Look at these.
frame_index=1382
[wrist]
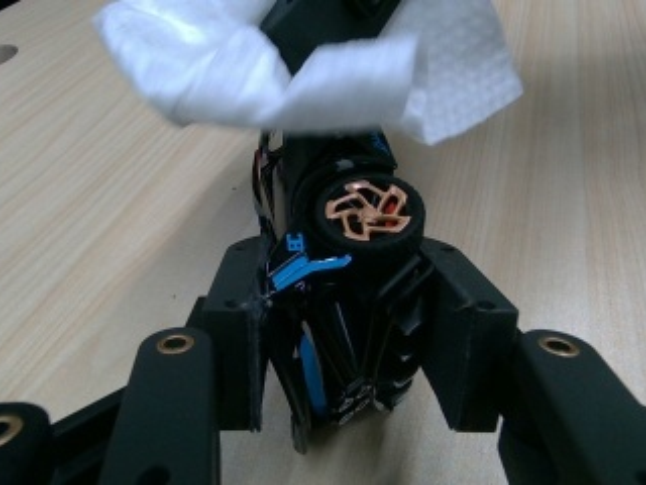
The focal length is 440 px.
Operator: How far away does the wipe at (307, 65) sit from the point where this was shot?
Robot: 3.2 inches
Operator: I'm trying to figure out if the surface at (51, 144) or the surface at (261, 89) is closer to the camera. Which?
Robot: the surface at (261, 89)
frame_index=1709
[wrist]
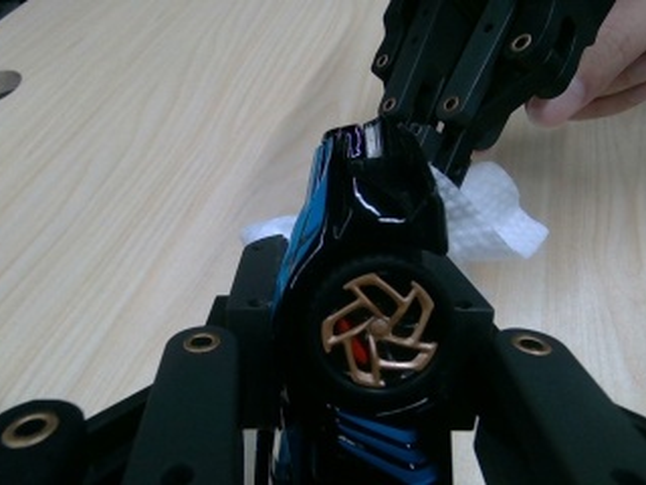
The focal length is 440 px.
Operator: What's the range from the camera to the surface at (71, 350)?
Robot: 7.7 inches
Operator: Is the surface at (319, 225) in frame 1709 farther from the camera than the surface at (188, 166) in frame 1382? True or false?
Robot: false
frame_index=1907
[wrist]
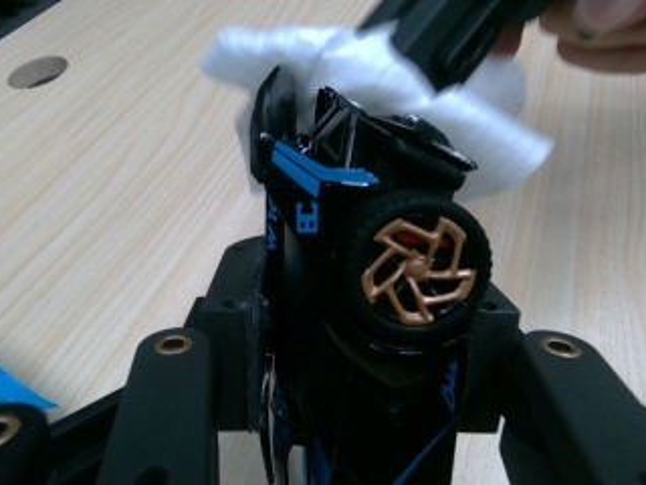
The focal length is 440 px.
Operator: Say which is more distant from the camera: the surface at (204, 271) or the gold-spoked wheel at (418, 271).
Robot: the surface at (204, 271)
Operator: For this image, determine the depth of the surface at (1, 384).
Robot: 6.3 inches
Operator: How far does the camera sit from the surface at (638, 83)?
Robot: 11.5 inches
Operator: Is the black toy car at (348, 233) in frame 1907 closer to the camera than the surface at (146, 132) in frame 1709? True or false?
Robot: true
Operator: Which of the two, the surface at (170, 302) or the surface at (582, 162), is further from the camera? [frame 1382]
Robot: the surface at (582, 162)
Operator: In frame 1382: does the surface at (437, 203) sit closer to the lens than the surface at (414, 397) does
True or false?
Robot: false
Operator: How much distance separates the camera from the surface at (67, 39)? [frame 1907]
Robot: 15.1 inches
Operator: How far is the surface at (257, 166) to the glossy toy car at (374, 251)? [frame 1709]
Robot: 7.6 inches
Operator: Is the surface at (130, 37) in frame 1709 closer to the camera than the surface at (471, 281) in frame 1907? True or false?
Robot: false
